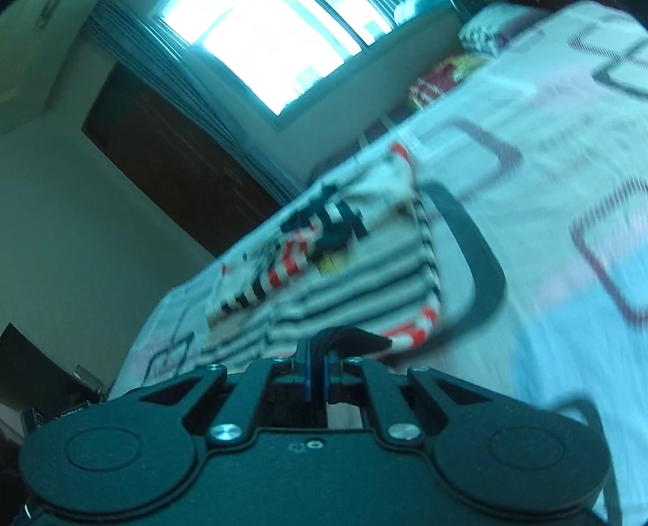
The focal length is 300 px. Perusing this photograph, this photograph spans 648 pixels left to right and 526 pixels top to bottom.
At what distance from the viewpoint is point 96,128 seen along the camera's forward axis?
6.034 feet

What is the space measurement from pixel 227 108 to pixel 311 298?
78.67 inches

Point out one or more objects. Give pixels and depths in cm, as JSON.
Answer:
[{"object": "dark wardrobe", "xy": [162, 146], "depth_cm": 200.7}]

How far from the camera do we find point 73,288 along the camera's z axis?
1.538m

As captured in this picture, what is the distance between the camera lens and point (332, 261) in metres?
0.401

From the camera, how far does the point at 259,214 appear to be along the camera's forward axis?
2371 mm

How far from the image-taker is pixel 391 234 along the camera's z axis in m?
0.349

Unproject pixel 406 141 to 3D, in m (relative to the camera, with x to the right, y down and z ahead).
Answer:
(0.174, -0.271, 0.541)

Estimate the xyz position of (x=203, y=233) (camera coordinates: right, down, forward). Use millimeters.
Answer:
(-1040, -389, 2536)

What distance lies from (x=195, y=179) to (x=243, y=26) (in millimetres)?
1287

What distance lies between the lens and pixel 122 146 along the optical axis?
6.502 feet

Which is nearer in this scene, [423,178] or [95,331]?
[423,178]

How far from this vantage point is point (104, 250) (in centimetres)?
183.4

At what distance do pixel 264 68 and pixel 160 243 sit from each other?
163.1cm

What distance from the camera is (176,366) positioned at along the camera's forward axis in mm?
613

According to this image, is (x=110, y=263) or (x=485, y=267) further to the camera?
(x=110, y=263)

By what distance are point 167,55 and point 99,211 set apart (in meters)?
1.305

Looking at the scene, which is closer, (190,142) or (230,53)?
(230,53)
